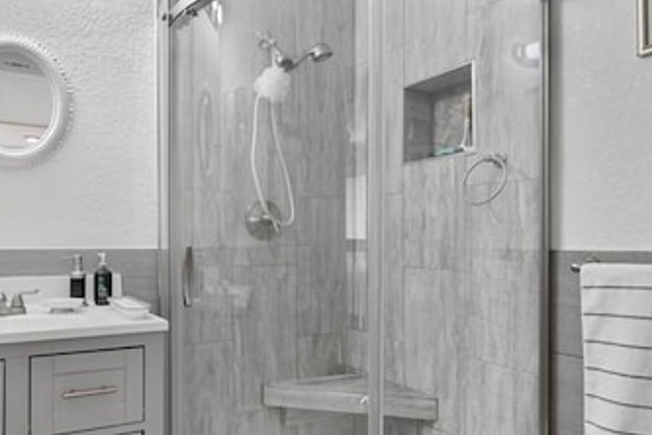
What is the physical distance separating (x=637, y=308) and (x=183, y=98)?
4.61 ft

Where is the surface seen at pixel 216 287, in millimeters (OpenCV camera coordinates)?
(-346, 216, 1628)

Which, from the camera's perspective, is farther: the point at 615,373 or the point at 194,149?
the point at 194,149

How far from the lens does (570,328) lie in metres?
1.61

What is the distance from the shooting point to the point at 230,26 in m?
1.62

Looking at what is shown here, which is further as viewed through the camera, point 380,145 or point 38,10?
point 38,10

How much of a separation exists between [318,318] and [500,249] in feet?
1.81

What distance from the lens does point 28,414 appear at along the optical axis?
1.21 metres

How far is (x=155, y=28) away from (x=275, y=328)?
4.08ft

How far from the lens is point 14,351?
1199 mm

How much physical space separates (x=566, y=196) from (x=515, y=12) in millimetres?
548

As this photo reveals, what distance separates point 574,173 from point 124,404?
140 centimetres

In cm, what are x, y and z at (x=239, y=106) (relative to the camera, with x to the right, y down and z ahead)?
(-26, -33, 160)

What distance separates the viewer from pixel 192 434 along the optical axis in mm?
1666

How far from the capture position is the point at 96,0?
191 centimetres

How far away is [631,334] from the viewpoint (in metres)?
1.38

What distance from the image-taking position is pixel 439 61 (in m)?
1.60

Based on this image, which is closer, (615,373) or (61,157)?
(615,373)

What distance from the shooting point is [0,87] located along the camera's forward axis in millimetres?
1711

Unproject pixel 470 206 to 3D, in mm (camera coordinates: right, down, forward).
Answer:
(394, -26, 1596)

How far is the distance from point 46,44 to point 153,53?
0.38 metres
